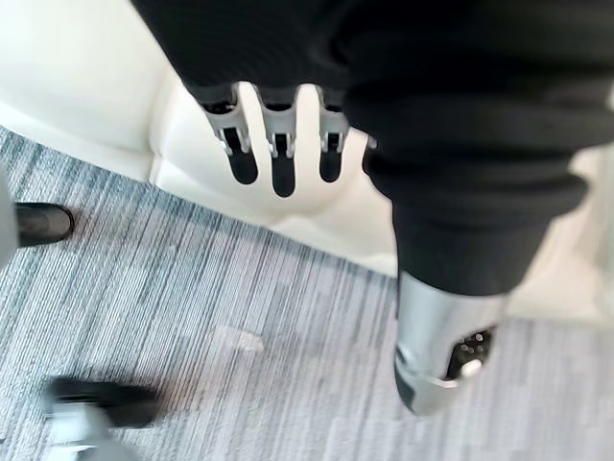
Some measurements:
Input: What's the camera's distance to the spot at (x=217, y=272)? In cm, please. A rough figure will do. Answer in a sentence.
Output: The distance between the camera and the spot at (x=217, y=272) comes out to 62 centimetres.
Input: How much distance lies between the spot at (x=436, y=216) and the spot at (x=153, y=190), point to point? In cm, please. A rough figure will do. Answer in a sentence.
Output: The segment joining the spot at (x=436, y=216) and the spot at (x=153, y=190) has a length of 62 centimetres.
Input: Distance of the spot at (x=217, y=272) relative to the spot at (x=485, y=157)? In cm, please. A rough figure will do. Answer in a sentence.
Output: As the crow flies, the spot at (x=485, y=157) to the spot at (x=217, y=272) is 61 centimetres.
